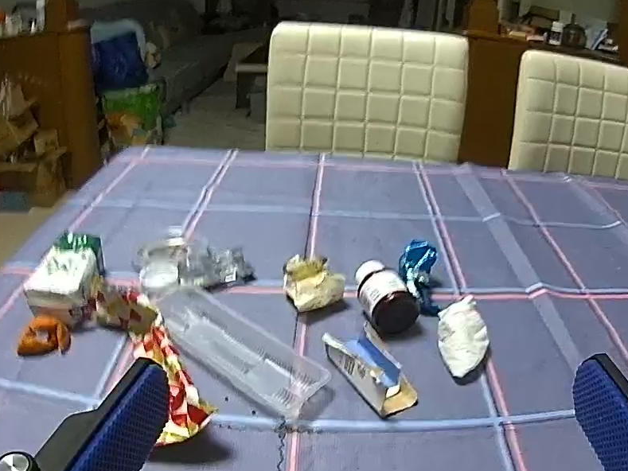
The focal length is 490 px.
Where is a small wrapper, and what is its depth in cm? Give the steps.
Position in the image: (313, 288)
Endpoints: (284, 284), (345, 284)
Size in pixels = 345 - 284 = 61 px
Actual size: about 6.0 cm
Distance from the camera = focal length * actual size / size in pixels = 490 * 6.0 / 61 = 48.2 cm
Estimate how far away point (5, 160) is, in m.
1.97
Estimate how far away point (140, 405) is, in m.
0.10
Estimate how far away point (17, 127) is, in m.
1.94
